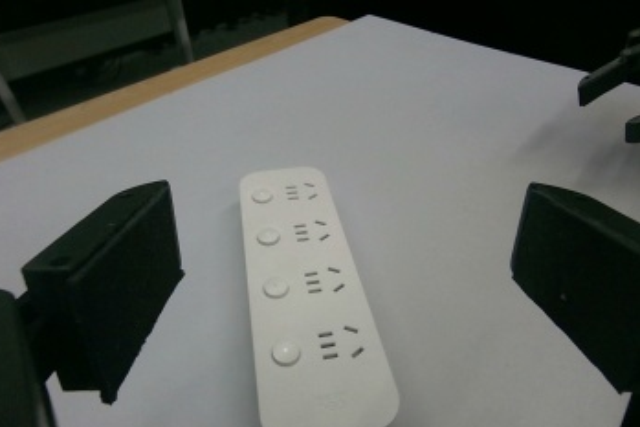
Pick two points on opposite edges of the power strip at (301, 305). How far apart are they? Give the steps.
Real size: about 6.6 cm
Opposite edges: (249, 311), (364, 300)
Size in pixels = sqrt((364 - 249)^2 + (311 - 300)^2) = 116 px
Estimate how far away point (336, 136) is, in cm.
41.5
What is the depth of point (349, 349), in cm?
20.8
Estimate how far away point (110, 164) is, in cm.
37.8
